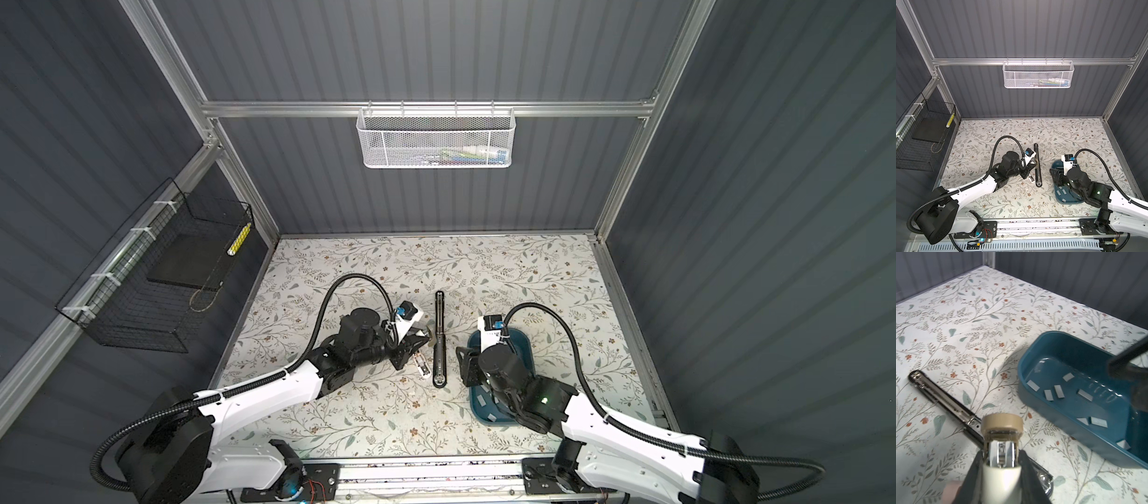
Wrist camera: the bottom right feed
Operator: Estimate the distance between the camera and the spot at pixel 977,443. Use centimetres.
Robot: about 21.3 cm
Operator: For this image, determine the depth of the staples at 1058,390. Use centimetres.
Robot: about 29.7 cm
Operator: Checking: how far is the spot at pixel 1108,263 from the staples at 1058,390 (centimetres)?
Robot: about 46.4 cm
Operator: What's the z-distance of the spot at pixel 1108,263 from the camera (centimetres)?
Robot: about 50.1 cm
